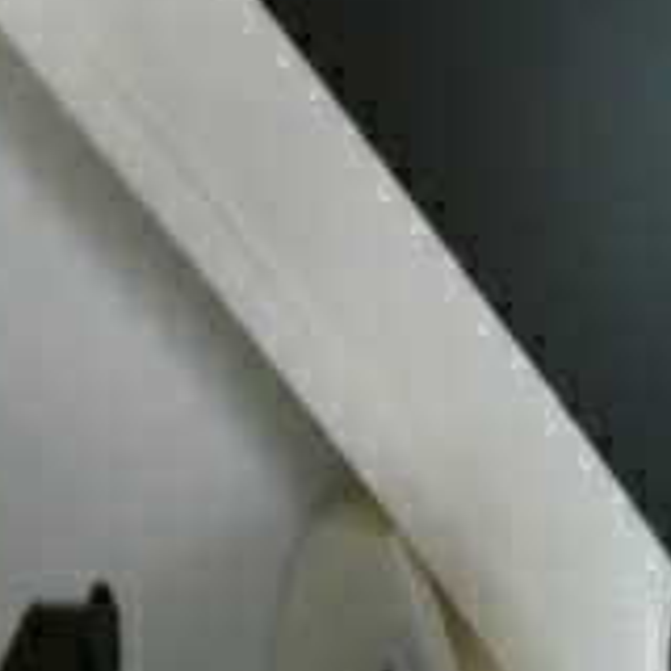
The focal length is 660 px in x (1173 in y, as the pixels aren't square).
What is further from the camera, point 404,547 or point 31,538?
point 31,538

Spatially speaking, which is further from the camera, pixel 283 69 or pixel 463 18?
pixel 463 18

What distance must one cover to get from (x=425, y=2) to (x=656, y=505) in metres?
0.08

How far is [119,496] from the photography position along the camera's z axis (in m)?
0.14

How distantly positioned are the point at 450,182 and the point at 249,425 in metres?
0.05

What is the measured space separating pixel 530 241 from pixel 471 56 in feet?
0.08

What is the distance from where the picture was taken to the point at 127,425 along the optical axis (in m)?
0.13

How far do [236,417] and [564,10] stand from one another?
83 millimetres

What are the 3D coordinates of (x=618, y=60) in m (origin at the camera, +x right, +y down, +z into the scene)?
(0.060, -0.033, 0.139)

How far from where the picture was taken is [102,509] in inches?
5.32

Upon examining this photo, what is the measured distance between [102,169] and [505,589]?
0.09 meters

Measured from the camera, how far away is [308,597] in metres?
0.12

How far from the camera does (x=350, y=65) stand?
0.14 metres

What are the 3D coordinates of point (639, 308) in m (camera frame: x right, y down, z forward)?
(0.066, -0.003, 0.143)

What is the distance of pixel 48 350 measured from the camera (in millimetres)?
133

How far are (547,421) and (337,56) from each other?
59mm

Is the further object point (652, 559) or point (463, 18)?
point (463, 18)

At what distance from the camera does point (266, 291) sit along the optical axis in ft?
0.36

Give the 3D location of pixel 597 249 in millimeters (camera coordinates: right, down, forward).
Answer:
(57, -10, 142)

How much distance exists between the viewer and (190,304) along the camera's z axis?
0.13 meters

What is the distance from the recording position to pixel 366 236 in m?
0.11
